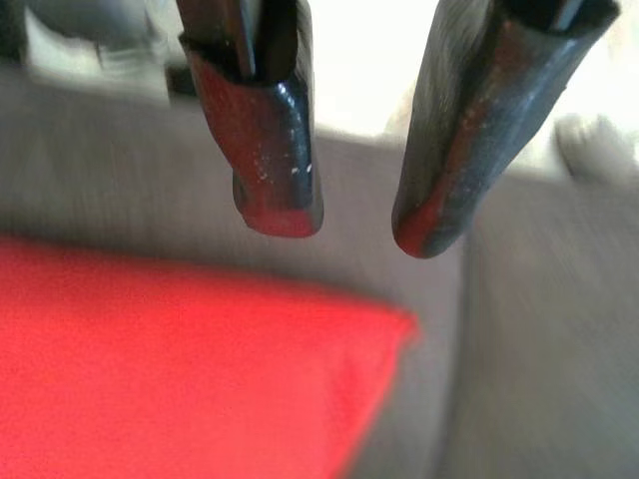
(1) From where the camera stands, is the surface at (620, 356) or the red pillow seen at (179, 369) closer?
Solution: The red pillow seen at (179, 369).
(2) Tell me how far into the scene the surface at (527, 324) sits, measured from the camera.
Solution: 32.0 centimeters.
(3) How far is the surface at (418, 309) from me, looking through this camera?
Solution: 30.4 centimeters.
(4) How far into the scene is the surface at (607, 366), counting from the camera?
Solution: 32.3 centimeters.
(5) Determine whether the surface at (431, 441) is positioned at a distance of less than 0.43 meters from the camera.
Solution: Yep.
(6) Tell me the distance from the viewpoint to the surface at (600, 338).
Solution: 32.1 centimeters.
